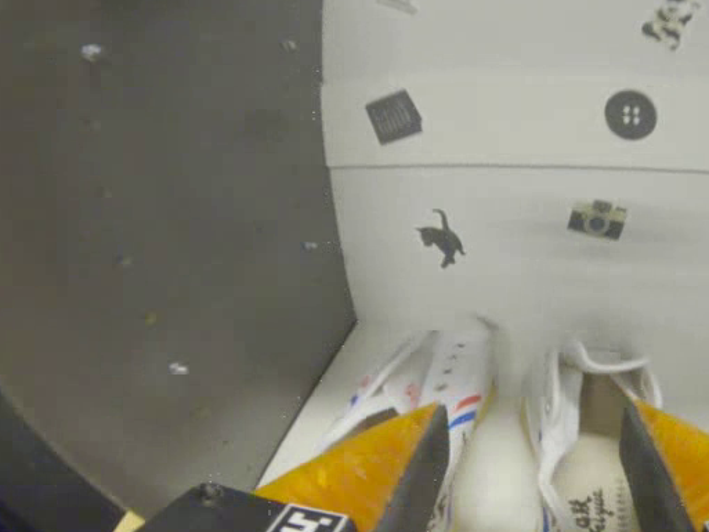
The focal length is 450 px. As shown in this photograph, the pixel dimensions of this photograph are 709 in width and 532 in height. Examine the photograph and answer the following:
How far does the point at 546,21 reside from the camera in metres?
0.222

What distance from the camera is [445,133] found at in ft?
0.926

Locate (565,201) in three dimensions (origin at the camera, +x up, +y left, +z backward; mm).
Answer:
(50, -140, -272)

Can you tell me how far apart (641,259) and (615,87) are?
0.471 feet

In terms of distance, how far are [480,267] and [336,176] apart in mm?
133

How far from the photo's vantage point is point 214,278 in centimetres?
22.6

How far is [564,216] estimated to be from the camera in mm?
277

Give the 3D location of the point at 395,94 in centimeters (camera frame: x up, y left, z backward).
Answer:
(13.2, -2.1, -28.3)

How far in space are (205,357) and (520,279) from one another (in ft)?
0.748

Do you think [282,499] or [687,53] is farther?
[687,53]

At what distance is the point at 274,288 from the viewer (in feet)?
0.908

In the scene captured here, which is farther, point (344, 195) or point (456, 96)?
point (344, 195)

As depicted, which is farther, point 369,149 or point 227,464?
point 369,149

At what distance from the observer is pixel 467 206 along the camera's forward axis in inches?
11.87

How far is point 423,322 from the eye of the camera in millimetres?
365

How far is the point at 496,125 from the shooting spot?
26.6cm

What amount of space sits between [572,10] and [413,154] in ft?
0.510
